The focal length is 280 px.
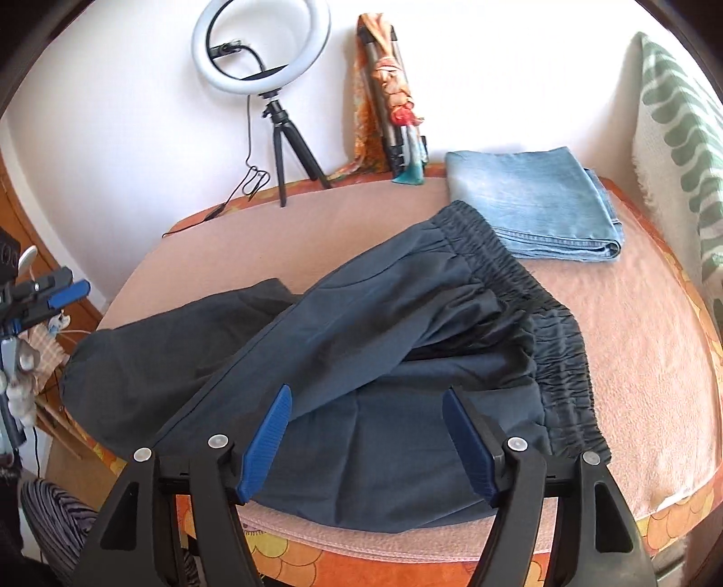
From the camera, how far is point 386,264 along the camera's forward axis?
0.772ft

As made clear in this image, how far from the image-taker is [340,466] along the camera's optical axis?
18.7cm

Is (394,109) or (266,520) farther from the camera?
(394,109)

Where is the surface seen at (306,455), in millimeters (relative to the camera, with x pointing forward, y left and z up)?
(196, 45, -114)

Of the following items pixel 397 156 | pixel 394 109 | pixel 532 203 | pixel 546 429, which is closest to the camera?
pixel 546 429

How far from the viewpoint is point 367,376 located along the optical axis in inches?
8.00

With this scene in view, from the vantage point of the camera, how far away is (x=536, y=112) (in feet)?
1.154

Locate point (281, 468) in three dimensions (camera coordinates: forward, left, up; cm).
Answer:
(18.9, 6.6, -12.4)

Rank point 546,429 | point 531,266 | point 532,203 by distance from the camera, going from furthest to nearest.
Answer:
point 532,203 → point 531,266 → point 546,429

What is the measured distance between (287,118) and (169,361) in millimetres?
438

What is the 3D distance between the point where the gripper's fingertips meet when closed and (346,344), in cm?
9.2

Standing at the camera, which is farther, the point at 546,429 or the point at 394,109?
the point at 394,109

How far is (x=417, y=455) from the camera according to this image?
181 millimetres

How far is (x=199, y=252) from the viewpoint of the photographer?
473 millimetres

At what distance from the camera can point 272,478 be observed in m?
0.182

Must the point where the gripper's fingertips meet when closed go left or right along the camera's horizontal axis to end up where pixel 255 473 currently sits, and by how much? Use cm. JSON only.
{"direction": "left", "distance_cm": 3.5}

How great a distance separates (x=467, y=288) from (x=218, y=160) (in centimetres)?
64.8

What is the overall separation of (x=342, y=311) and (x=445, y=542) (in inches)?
7.75

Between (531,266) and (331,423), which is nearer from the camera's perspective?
(331,423)

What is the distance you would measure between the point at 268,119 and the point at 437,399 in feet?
1.954

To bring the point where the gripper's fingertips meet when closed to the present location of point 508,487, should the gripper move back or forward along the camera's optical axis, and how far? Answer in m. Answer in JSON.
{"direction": "back", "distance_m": 0.071}

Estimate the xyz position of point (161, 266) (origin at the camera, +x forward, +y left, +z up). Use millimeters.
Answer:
(503, 459, 105)

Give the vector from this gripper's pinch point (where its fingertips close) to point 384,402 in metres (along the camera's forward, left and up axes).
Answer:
(0.079, -0.015, -0.033)

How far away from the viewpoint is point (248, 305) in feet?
0.980

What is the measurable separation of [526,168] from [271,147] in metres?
0.512

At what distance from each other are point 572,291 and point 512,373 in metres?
0.140

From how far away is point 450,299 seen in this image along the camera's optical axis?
0.708 ft
